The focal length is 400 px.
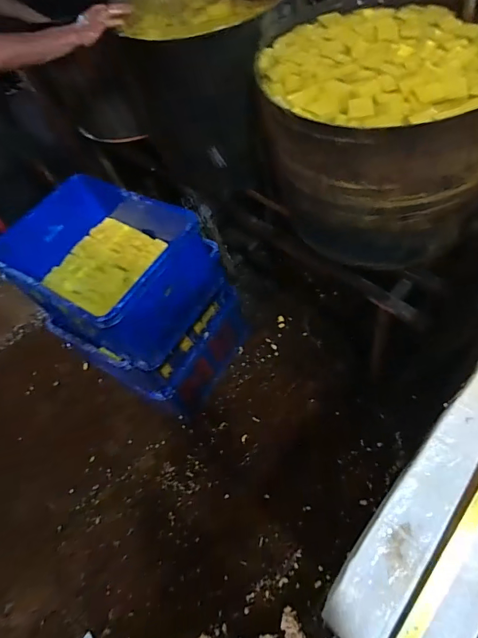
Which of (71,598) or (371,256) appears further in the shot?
(71,598)

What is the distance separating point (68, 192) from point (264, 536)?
119.8 centimetres

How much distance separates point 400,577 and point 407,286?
0.758 m

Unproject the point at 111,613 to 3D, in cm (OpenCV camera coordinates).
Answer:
(-35.7, 85.9, 129.9)

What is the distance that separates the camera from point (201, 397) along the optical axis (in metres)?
1.531

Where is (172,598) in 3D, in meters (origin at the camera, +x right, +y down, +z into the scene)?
(-0.181, 0.820, 1.281)

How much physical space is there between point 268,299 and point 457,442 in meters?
1.337

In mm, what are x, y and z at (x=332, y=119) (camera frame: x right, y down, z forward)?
(187, -389, 727)

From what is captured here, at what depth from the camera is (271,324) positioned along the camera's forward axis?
1675 millimetres

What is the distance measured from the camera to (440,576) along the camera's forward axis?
35.9 cm

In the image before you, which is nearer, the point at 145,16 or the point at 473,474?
the point at 473,474

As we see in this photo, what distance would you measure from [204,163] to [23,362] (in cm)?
112.1

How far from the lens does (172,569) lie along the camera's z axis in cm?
132.2

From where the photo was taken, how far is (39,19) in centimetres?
131.5

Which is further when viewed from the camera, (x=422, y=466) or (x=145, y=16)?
(x=145, y=16)

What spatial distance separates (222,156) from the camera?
1.184m

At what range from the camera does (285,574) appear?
48.52 inches

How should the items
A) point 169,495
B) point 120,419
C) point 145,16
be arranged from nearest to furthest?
point 145,16 < point 169,495 < point 120,419

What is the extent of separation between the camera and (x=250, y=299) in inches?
68.52

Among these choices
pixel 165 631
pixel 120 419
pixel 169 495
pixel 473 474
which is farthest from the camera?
pixel 120 419

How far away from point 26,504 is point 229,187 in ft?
4.329

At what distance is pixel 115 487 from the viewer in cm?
150.3

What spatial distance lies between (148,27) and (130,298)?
2.271 feet
